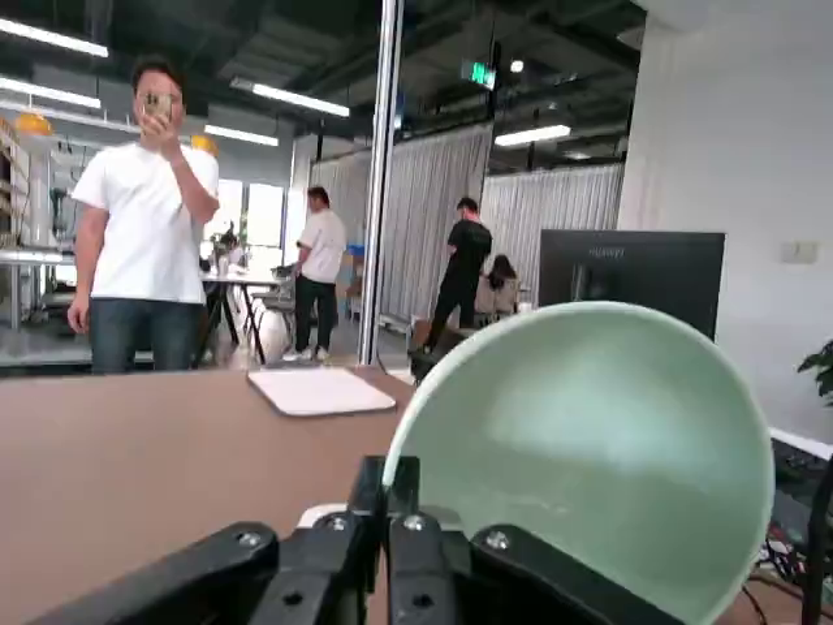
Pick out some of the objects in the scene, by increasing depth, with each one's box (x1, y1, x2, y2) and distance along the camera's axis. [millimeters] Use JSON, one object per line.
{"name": "black computer monitor", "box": [539, 230, 725, 340], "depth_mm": 920}
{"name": "white tray", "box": [249, 367, 396, 417], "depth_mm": 1059}
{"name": "white light switch", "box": [781, 241, 819, 264], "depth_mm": 2921}

